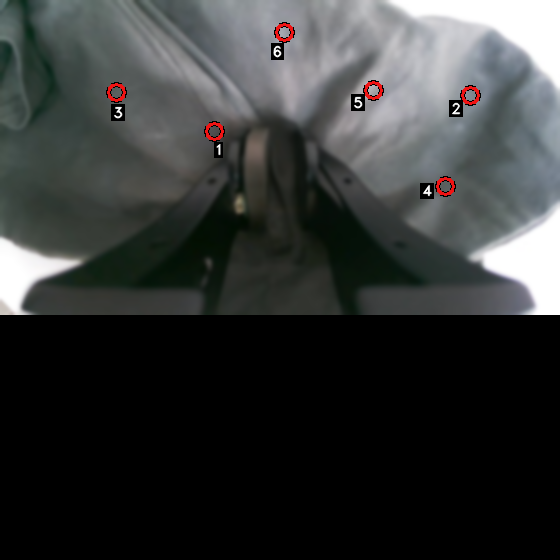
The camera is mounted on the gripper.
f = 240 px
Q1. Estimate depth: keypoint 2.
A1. about 11.5 cm

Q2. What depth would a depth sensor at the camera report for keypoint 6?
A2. about 10.6 cm

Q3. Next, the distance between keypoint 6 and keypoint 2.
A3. about 9.3 cm

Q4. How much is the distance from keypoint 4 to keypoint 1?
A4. about 11.4 cm

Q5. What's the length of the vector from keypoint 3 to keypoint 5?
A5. about 11.6 cm

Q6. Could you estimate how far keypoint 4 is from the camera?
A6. about 11.6 cm

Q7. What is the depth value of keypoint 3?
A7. about 10.7 cm

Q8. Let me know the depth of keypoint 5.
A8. about 10.8 cm

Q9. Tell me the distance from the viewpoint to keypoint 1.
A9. about 10.9 cm

